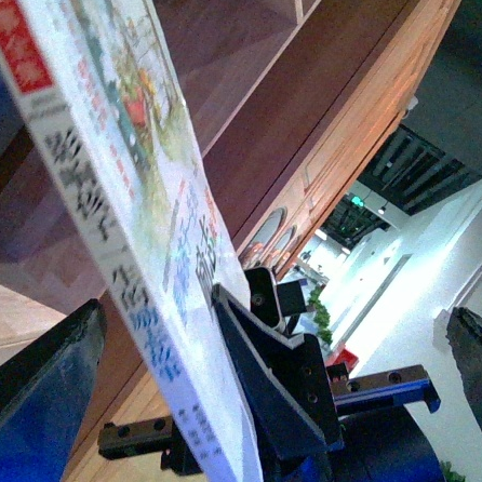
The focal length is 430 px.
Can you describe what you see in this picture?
A black gripper is holding a book with Chinese characters on its spine beside brown wooden shelving, with a bright indoor space and a green plant in the background.
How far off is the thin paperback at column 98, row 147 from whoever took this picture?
Approx. 9.0cm
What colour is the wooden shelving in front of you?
The wooden shelving is brown.
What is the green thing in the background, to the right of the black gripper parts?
A leafy plant.
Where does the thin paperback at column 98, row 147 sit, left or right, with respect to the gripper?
Left
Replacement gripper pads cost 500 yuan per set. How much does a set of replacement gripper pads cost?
A set of replacement gripper pads costs 500 yuan.
